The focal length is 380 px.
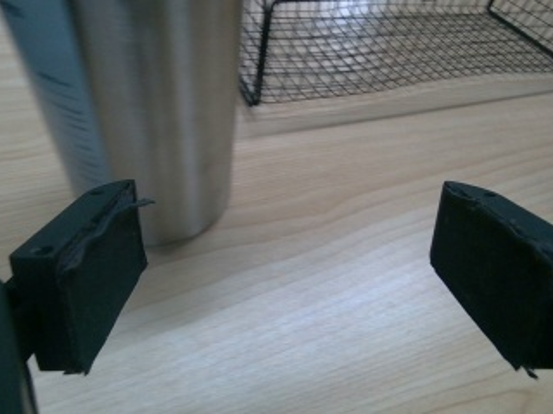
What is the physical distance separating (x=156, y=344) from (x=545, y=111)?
37.3 cm

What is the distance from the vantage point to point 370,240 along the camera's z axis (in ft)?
0.733

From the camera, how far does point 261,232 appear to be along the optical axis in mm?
216

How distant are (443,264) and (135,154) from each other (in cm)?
11.6

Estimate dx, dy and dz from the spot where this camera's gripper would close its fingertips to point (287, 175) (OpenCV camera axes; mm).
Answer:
(1, -23, 135)

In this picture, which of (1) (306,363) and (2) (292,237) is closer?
(1) (306,363)

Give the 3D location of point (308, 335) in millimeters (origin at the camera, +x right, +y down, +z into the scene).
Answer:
(15, 62, 182)

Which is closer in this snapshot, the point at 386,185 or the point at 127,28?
the point at 127,28

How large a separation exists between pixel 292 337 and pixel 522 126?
27.6 centimetres

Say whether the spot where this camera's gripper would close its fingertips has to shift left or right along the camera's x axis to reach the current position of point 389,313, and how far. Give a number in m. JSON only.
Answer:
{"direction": "right", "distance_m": 0.052}

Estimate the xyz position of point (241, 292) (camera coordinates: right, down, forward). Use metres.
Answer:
(-0.018, 0.044, 0.191)

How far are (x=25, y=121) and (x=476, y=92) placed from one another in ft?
1.206

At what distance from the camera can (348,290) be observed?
201 millimetres

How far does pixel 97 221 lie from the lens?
0.078m

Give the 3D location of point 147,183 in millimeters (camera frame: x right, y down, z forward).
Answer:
(-56, -10, 160)

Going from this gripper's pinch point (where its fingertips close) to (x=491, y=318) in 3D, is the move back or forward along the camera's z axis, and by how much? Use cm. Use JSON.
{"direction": "back", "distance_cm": 3.0}

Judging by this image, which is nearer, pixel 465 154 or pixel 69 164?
pixel 69 164

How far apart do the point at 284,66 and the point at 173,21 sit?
22.7cm

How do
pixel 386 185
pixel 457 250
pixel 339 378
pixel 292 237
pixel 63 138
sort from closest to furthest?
pixel 457 250
pixel 63 138
pixel 339 378
pixel 292 237
pixel 386 185

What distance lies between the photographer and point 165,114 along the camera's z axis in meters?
0.137

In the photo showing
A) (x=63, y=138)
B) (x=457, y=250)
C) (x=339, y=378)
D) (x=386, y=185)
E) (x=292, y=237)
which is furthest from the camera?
(x=386, y=185)

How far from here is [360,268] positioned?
0.211 m

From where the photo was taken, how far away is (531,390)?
0.180 meters

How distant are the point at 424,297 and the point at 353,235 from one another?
0.051 metres

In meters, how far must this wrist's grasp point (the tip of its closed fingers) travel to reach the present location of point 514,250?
0.055

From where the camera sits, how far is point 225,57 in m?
0.140

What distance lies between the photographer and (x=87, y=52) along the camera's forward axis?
0.376 feet
